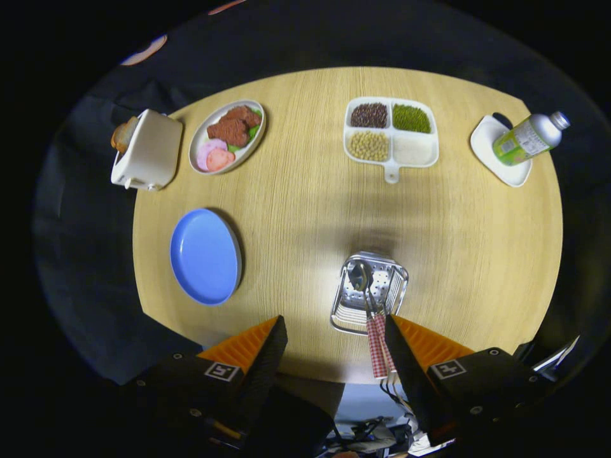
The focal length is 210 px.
### Along the optical axis, what's the offset from pixel <298, 277> to pixel <197, 305>, in mm? No need to be exact. Say it as you would aloud.
seventy-eight millimetres

### Tell me the distance from the viewpoint to pixel <368, 109>. [mm] No need to be exact. Say it as you would aloud.
two hundred ninety millimetres

### What is the depth value of pixel <453, 99>, in mm? No need to be exact. Say it as you would aloud.
two hundred forty-nine millimetres

### camera to pixel <176, 142> distance pls
[mm] No need to be exact. Say it as you would aloud.
four hundred thirty-four millimetres

### So how far is pixel <281, 250> from pixel <176, 142>, in mm? No need to be exact. Say it as you would aloud.
four hundred fifty millimetres

